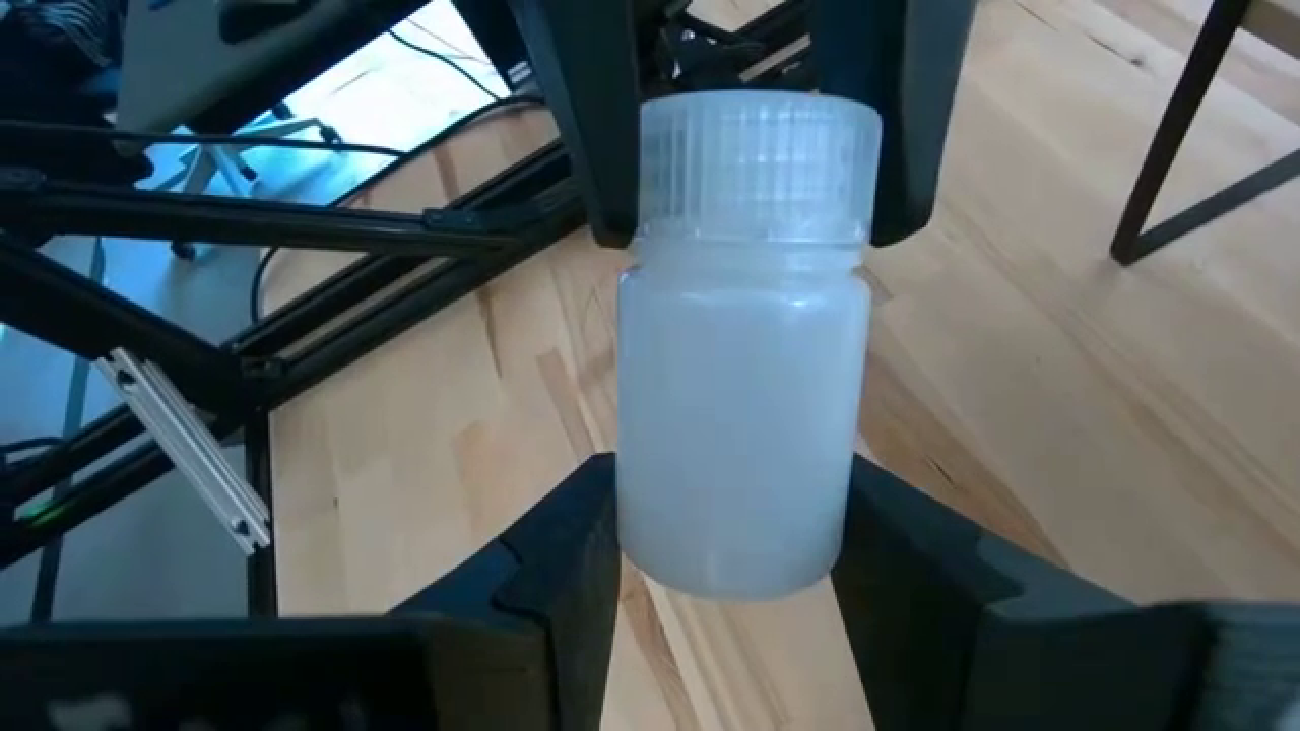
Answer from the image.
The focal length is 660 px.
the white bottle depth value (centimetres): 8.0
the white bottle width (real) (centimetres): 3.2
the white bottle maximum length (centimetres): 6.4
